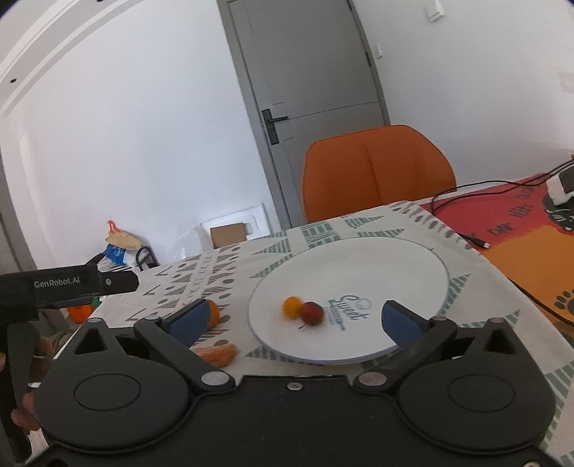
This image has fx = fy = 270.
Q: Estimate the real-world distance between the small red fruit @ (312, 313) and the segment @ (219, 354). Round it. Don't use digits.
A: Ten centimetres
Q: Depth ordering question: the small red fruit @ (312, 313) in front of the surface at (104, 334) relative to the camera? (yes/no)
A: No
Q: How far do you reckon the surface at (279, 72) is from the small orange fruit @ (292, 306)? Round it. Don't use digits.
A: One hundred sixty-two centimetres
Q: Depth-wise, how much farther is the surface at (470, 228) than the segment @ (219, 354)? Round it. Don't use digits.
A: Twelve centimetres
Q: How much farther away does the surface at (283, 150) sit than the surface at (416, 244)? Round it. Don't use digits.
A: One hundred thirty-five centimetres
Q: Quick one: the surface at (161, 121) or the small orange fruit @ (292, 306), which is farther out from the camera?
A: The surface at (161, 121)
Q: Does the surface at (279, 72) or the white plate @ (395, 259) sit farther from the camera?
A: The surface at (279, 72)
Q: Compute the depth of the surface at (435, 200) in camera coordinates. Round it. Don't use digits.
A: Fifty-two centimetres
